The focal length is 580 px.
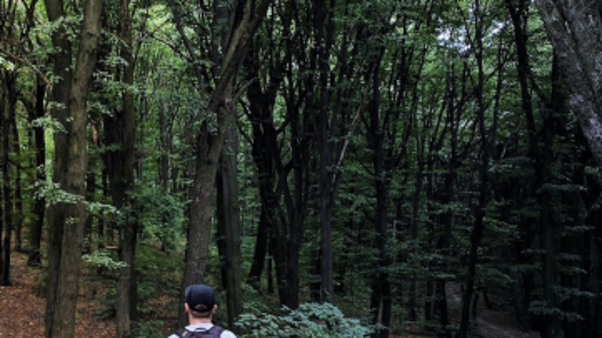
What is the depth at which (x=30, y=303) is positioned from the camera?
16643 mm

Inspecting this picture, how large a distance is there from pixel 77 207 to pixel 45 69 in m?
4.10

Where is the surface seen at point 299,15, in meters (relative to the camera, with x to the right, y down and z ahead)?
(-0.09, -3.97, 15.36)

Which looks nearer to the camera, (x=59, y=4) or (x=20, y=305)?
(x=59, y=4)

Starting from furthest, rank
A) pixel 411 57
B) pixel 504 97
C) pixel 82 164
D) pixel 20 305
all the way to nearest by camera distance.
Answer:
1. pixel 504 97
2. pixel 411 57
3. pixel 20 305
4. pixel 82 164

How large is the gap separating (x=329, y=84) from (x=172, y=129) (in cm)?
1253

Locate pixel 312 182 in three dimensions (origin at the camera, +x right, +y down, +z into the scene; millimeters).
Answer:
(313, 423, 18379)

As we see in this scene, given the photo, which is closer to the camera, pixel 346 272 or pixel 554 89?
pixel 554 89

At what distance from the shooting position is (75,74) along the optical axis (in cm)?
948

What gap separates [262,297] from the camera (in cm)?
2060

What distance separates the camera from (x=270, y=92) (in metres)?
15.9

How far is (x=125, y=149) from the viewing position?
1371 centimetres

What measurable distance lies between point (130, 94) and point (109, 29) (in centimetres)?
200

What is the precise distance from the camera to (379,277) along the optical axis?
19.2 metres

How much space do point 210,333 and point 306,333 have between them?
676cm

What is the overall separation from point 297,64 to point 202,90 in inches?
169

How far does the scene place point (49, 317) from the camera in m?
9.75

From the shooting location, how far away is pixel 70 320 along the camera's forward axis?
9389 millimetres

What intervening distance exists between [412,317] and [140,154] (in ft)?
53.1

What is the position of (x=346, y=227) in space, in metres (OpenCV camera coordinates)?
(1.83, 2.48, 25.16)

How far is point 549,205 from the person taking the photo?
59.8 ft

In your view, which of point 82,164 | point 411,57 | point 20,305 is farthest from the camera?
point 411,57

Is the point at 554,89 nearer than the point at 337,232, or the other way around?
the point at 554,89
